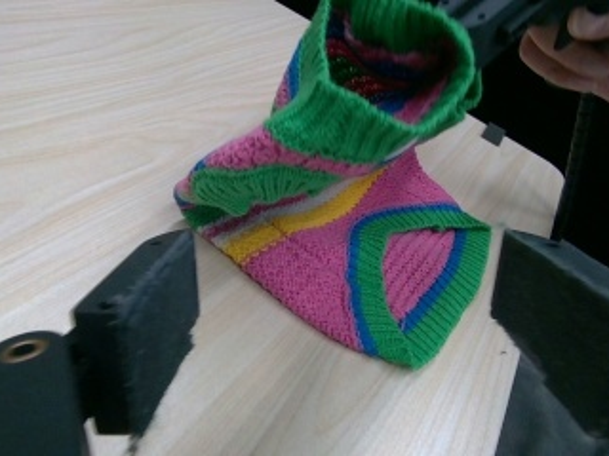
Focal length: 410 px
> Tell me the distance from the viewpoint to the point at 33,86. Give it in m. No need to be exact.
~0.26 metres
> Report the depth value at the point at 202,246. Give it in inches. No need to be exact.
~8 inches
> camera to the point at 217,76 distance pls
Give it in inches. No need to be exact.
~13 inches
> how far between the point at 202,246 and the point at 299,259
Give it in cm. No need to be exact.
~5 centimetres
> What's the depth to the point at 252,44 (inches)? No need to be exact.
~16 inches
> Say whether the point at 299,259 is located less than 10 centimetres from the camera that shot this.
no
